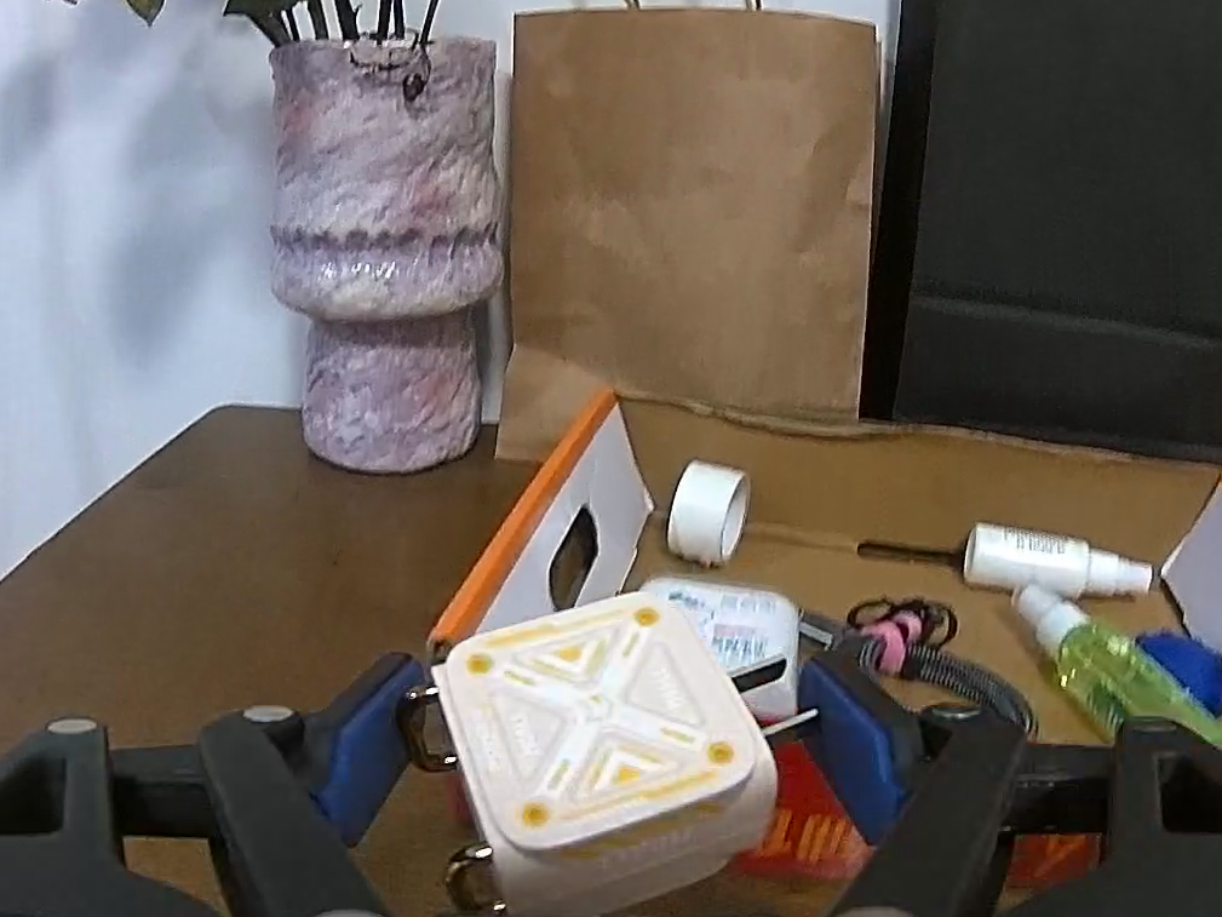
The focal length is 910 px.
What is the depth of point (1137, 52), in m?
0.38
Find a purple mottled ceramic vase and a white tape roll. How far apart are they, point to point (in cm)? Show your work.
Purple mottled ceramic vase: pixel (388, 183), depth ~ 43.2 cm
White tape roll: pixel (711, 499), depth ~ 41.0 cm
Gap in the image plane ~ 22.2 cm
Depth gap = 43.2 - 41.0 = 2.2 cm
Total distance = sqrt(gap in the image plane**2 + depth gap**2) = sqrt(22.2**2 + 2.2**2) = 22.3 cm
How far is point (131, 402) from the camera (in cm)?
64.2
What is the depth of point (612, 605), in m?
0.14
